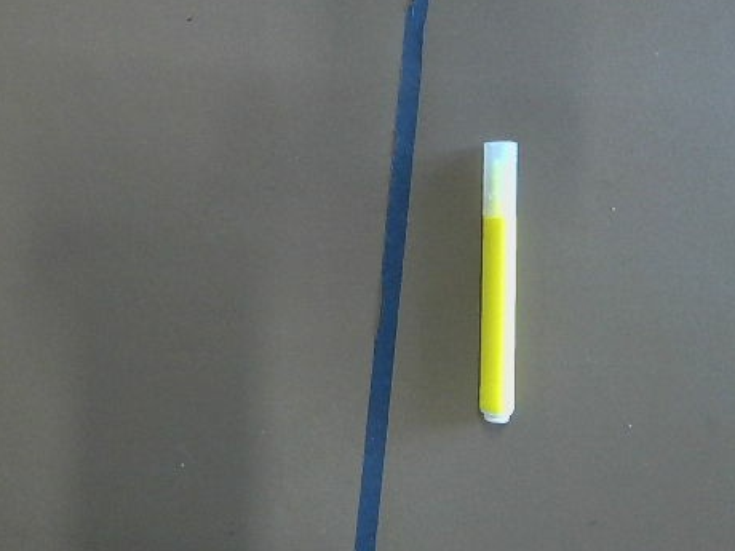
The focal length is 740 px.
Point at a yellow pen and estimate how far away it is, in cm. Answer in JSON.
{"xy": [497, 154], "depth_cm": 34.7}
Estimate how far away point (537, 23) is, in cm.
35.4
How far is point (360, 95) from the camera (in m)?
0.36
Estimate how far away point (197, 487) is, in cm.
36.5
